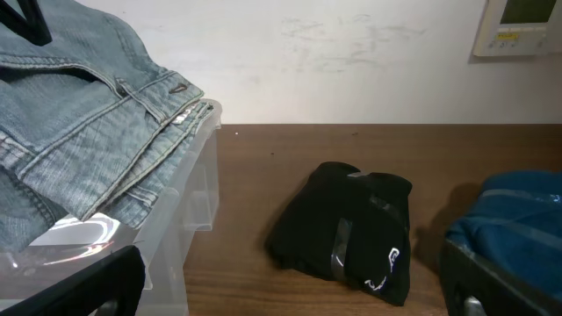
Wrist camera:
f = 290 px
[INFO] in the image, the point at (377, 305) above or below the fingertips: below
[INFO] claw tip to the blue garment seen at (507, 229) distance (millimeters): 276
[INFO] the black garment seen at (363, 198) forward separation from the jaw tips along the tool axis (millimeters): 191
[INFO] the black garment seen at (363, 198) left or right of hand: right
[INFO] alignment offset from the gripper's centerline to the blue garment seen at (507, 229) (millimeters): right by 214, then down by 101
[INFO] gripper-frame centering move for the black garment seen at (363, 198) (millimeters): right by 91, then down by 98
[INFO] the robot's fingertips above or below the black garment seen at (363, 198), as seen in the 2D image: below
